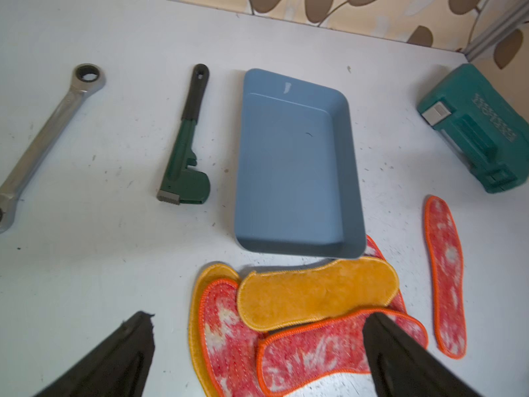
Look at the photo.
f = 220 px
Compared with the jaws, the green pipe wrench at column 185, row 147 is off to the left.
In the wrist camera view, aligning the jaws with the silver ratchet wrench at column 34, row 147 takes a move of 27.1 cm to the left and 1.8 cm up.
Measured sideways from the fingers, the position of the storage box at column 294, row 164 is 5.6 cm to the right.
Measured along the approach axis, the fingertips are short of the storage box at column 294, row 164 by 28.2 cm.
Aligning the fingers with the green pipe wrench at column 185, row 147, as seen in the wrist camera, takes a vertical move of 0.8 cm up.
